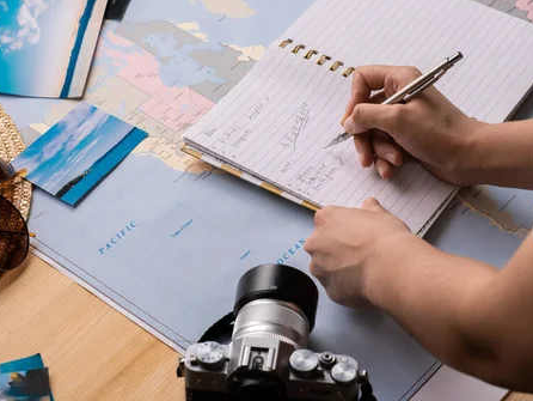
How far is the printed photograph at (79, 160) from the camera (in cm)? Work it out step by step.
Edge pixels: (38, 188), (113, 115)
Real span: about 12.8 cm
Span in pixels = sqrt((113 - 38)^2 + (188 - 115)^2) = 105 px
Focal length: about 820 px
Distance from the camera = focal length * real span / span in pixels = 820 * 12.8 / 105 = 100.0 cm
